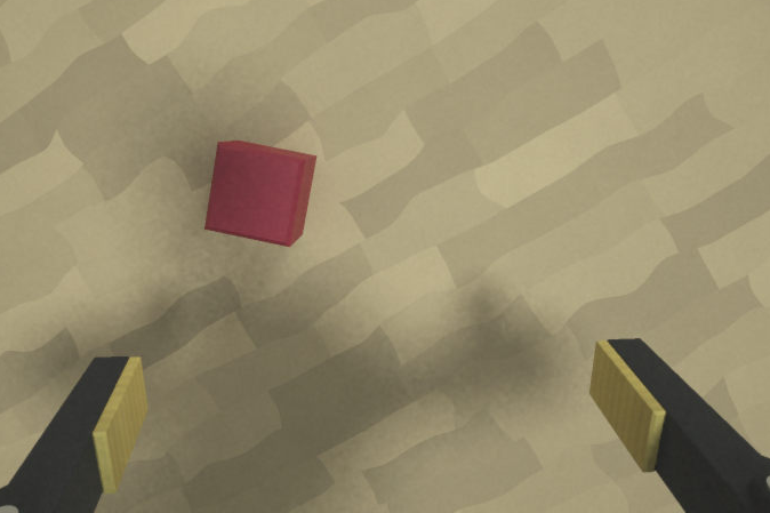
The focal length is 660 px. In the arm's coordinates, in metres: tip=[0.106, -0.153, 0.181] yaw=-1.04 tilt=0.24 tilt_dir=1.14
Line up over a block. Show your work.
Block: at (259, 192)
Going straight down, the gripper lands at: (386, 281)
Error right in the image ≈ -0.037 m
Error up in the image ≈ 0.034 m
Image right, in the arm's axes = (cos(yaw), sin(yaw)) = (cos(-1.04), sin(-1.04)) = (0.506, -0.862)
Image up, in the arm's axes = (-sin(yaw), cos(yaw)) = (0.862, 0.506)
Move = error right * image right + error up * image up = -0.037 * (0.506, -0.862) + 0.034 * (0.862, 0.506) = (0.011, 0.049) m
New position = tip + move = (0.106, -0.153) + (0.011, 0.049) = (0.117, -0.104) m
Distance to move = sqrt(0.011^2 + 0.049^2) = 0.050 m
Lined up before moving (within 0.02 m)? 0.050 >= 0.02, so no
